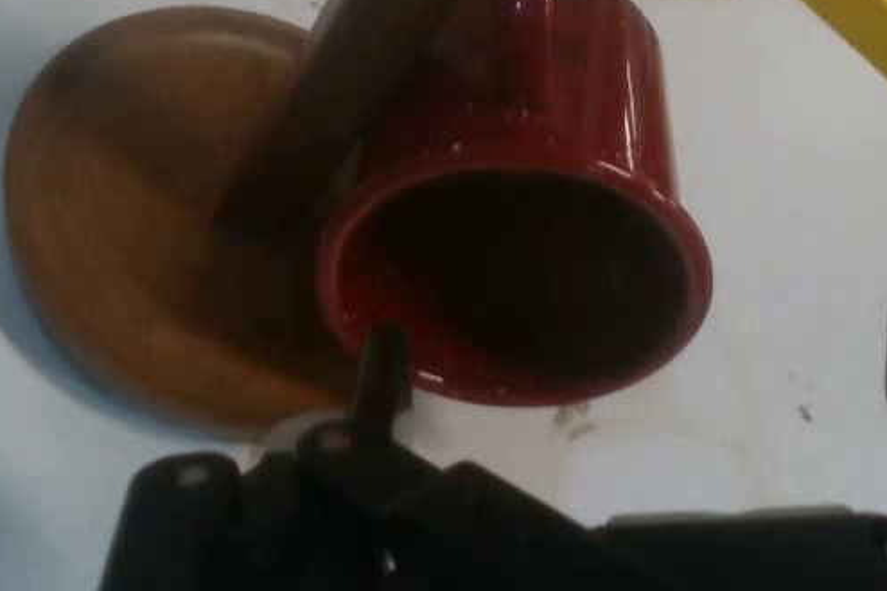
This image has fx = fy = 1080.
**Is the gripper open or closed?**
The gripper looks closed, or nearly so, with its fingertips together near the rim.

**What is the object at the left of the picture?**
It is a round, brown wooden base with a dark post rising from it.

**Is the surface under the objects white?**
Yes, it's white.

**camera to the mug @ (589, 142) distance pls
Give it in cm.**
24.3 centimeters.

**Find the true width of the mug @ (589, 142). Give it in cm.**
9.1 centimeters.

